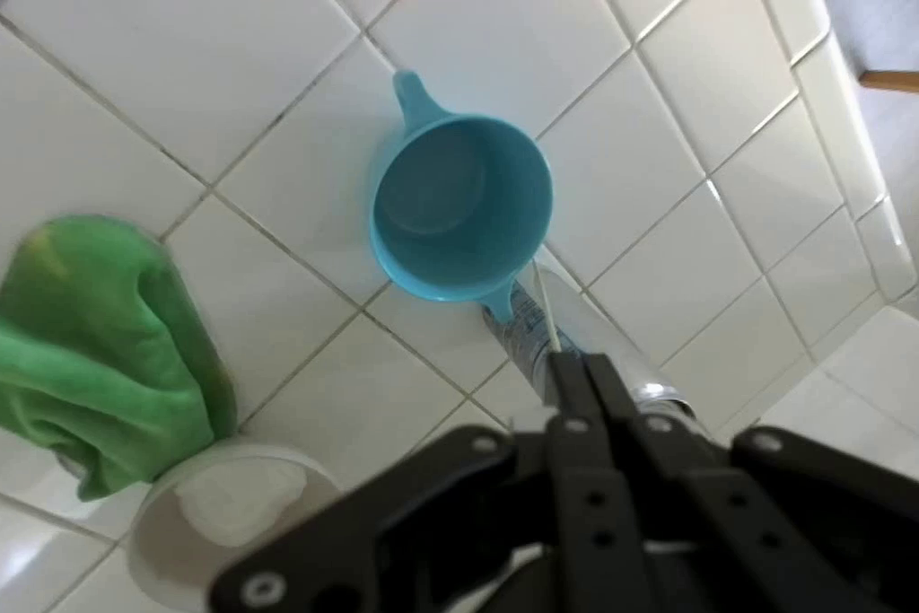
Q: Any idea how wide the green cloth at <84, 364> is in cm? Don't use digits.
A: thirteen centimetres
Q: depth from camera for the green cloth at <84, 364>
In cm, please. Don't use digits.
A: thirty-four centimetres
